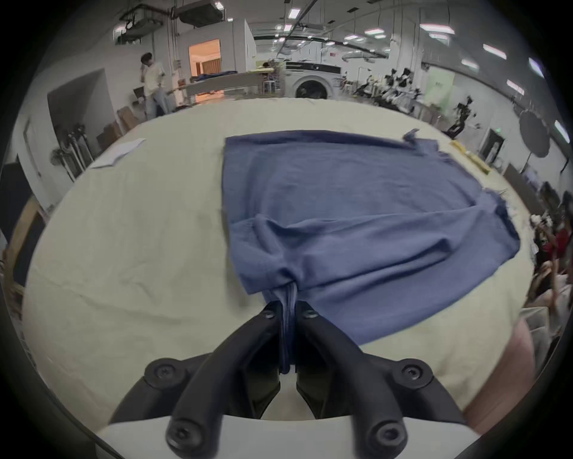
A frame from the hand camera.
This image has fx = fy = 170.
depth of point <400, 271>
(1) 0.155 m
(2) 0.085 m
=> 1
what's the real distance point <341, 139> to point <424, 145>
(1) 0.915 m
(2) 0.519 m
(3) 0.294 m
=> 3
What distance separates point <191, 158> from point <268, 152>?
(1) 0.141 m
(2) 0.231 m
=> 1
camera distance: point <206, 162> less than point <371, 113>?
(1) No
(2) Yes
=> 2
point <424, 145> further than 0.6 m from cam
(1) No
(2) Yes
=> 1
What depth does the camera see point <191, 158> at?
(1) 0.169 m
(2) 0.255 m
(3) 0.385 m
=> 2
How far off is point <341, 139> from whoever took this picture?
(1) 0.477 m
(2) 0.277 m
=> 2
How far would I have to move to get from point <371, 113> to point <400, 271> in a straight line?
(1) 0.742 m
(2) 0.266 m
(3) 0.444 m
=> 1
